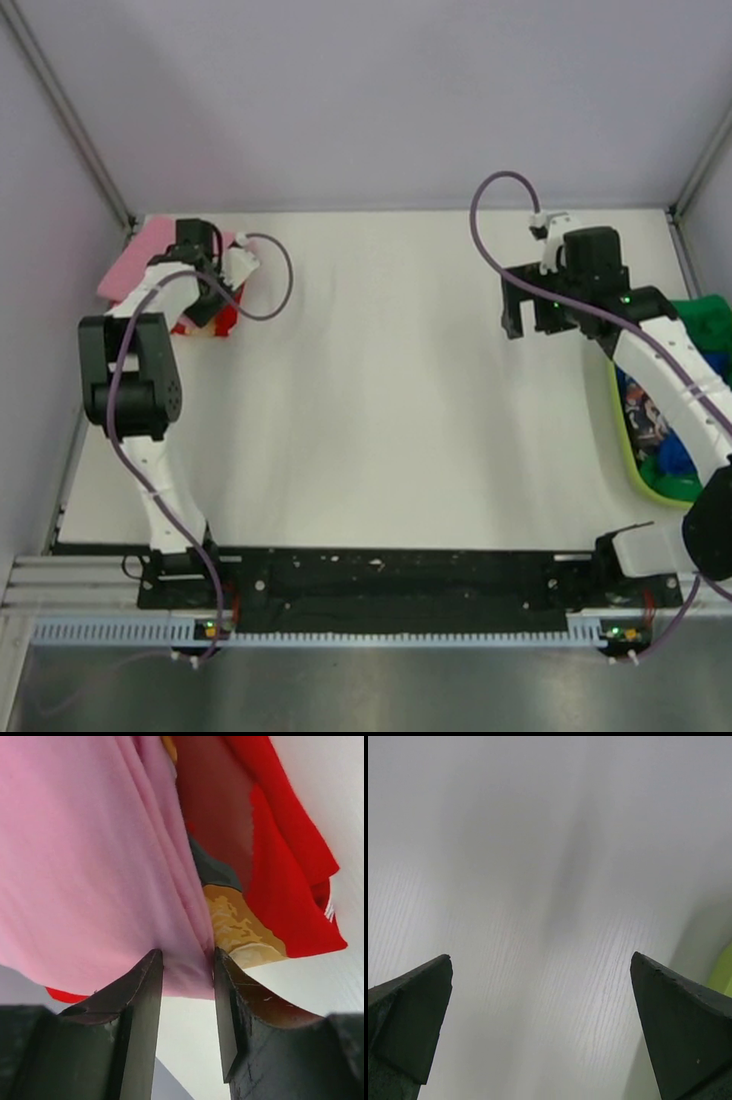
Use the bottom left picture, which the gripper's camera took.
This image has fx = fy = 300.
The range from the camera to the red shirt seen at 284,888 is 5 in.
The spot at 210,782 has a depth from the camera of 4 in.
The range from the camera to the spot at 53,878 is 6 in.
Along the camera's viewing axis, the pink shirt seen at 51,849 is 6 in out.
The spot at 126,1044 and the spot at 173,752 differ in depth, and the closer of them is the spot at 126,1044.
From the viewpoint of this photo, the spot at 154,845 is 5 in away.
